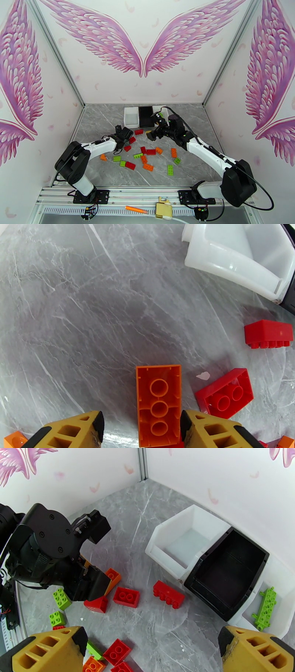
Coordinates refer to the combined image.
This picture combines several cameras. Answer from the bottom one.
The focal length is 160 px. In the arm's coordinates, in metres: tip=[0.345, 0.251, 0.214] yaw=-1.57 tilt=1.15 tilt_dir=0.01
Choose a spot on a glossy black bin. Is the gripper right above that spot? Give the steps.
Glossy black bin: at (229, 573)
Spot straight below the gripper: (157, 655)
Gap right in the picture ≈ 0.181 m
Gap up in the picture ≈ 0.172 m
Picture right, in the arm's axes = (cos(yaw), sin(yaw)) = (cos(-1.57), sin(-1.57)) = (0.001, -1.000)
Picture up, in the arm's axes = (-sin(yaw), cos(yaw)) = (1.000, 0.001)
Move = gap right × picture right + gap up × picture up = 0.181 × (0.001, -1.000) + 0.172 × (1.000, 0.001) = (0.172, -0.181) m
Goal = tip + move = (0.345, 0.251) + (0.172, -0.181) = (0.517, 0.070) m
Length of the move = √(0.172² + (-0.181)²) = 0.250 m
Lined up (within 0.02 m)? 0.250 ≥ 0.02, so no
